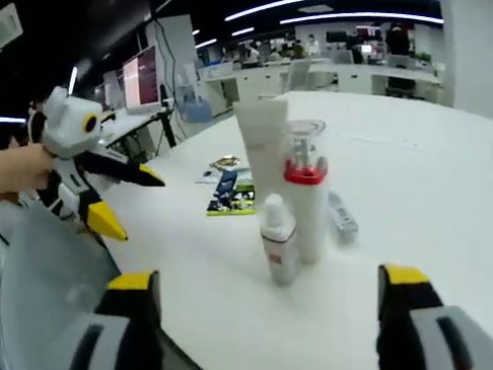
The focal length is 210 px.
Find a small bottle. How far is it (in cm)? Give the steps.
Location: (278, 222)
Edge pixels: (262, 241), (295, 238)
Apparent span = sqrt((295 - 262)^2 + (241 - 238)^2) = 33 px
Real span: about 3.0 cm
Distance from the camera = focal length * real span / apparent span = 210 * 3.0 / 33 = 19.1 cm
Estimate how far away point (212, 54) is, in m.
4.84
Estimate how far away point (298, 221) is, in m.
0.21
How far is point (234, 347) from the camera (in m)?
0.16
